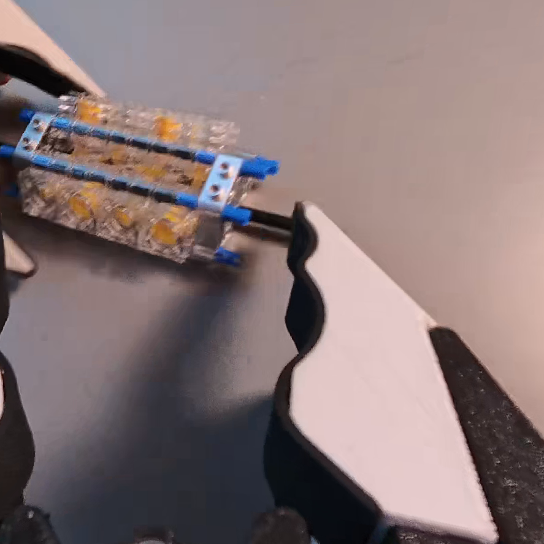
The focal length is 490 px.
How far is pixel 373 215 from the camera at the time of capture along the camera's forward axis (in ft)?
0.576

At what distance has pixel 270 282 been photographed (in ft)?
0.554

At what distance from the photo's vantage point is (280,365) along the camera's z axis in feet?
0.526

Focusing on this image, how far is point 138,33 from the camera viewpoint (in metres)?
0.207

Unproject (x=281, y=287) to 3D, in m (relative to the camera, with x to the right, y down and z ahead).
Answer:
(0.001, 0.005, 0.168)

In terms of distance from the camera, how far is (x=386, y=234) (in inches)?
6.83

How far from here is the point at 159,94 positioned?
196 millimetres

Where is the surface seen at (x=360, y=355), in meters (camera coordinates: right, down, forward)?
(0.013, 0.014, 0.090)

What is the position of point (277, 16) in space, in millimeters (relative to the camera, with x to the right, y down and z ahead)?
(0, -105, 205)

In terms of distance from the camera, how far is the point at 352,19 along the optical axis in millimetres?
202

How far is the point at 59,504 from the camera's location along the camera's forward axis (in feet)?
0.481

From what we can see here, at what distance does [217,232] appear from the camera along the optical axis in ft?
0.519
